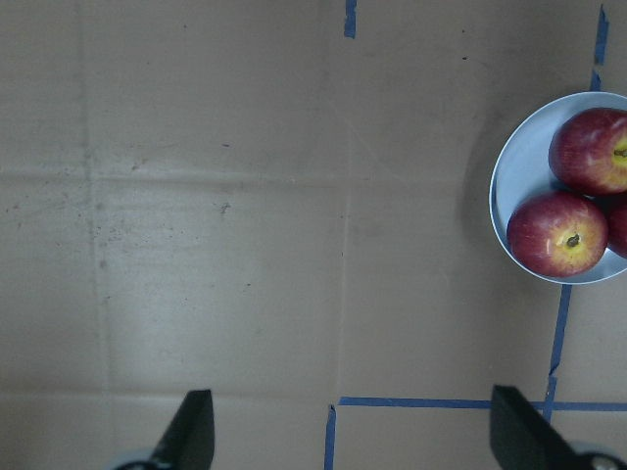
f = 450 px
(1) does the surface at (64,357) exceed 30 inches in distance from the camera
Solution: No
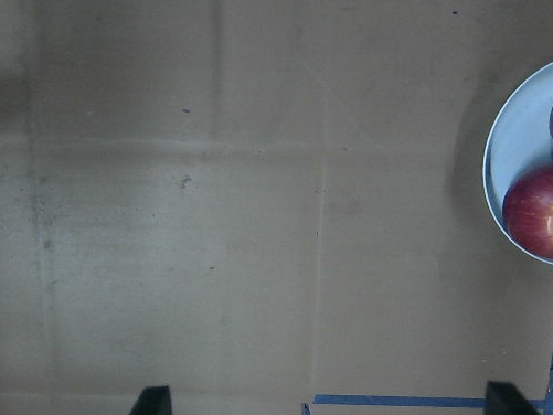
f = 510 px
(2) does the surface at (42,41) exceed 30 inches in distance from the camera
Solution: No
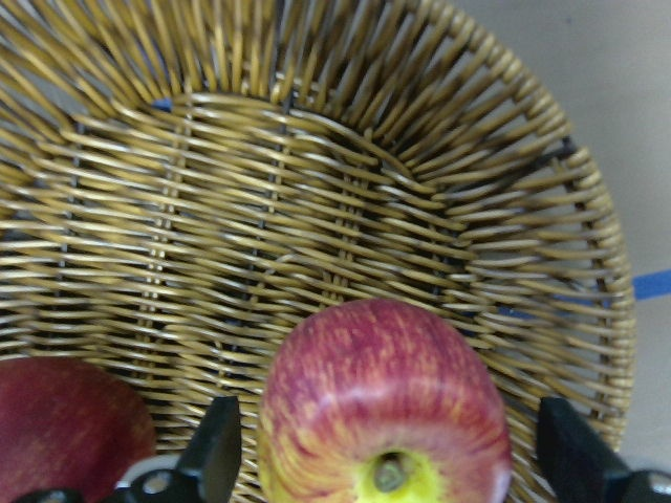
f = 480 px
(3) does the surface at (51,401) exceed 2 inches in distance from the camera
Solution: Yes
